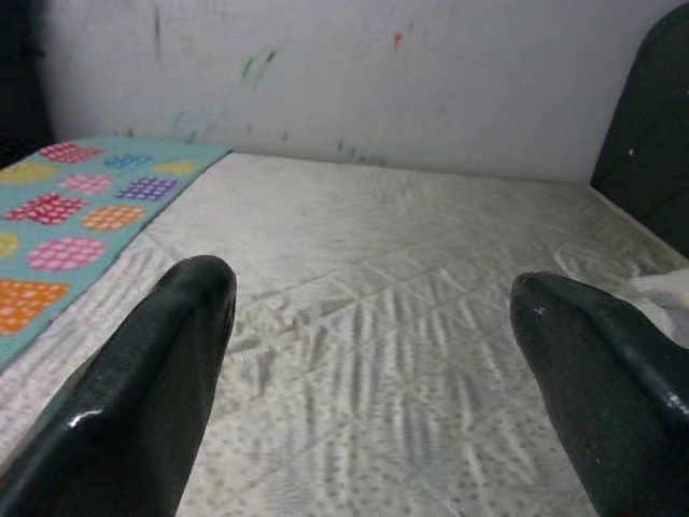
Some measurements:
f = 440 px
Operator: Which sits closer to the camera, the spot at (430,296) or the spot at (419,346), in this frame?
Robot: the spot at (419,346)
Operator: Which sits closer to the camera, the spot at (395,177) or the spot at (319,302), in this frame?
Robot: the spot at (319,302)
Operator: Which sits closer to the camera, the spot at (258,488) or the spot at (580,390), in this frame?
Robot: the spot at (580,390)
